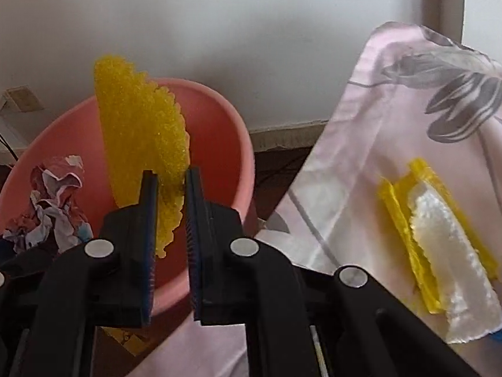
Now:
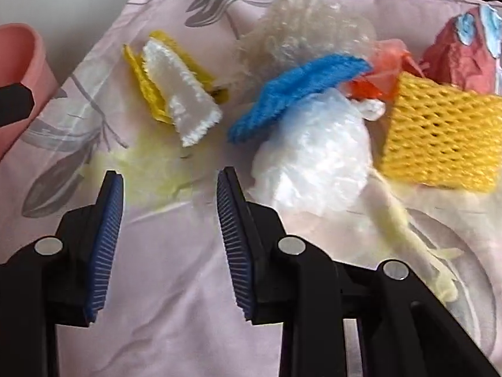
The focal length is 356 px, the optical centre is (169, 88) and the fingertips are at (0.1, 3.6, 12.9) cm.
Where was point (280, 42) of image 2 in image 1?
out of view
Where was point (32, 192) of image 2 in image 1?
[237, 369]
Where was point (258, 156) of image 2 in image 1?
out of view
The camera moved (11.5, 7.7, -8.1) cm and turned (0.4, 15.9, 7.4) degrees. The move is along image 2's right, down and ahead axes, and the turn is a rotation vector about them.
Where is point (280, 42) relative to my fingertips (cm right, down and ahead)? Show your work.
Match in image 1: out of view, so can't triangulate
Estimated depth ≈ 17.5 cm
Right of the camera ≈ 5.7 cm
Down from the camera ≈ -2.3 cm
From the fingertips = (right, down, depth) - fingertips = (5.7, -2.3, 17.5) - (0.1, 3.6, 12.9) = (5.6, -5.9, 4.6) cm
Between the fingers? no
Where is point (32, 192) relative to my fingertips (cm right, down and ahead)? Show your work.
Match in image 1: (237, 369)
Lens distortion: too large to triangulate
Estimated depth ≈ 23.6 cm
Right of the camera ≈ -9.9 cm
Down from the camera ≈ 7.5 cm
From the fingertips = (right, down, depth) - fingertips = (-9.9, 7.5, 23.6) - (0.1, 3.6, 12.9) = (-10.0, 3.9, 10.7) cm
Between the fingers? no
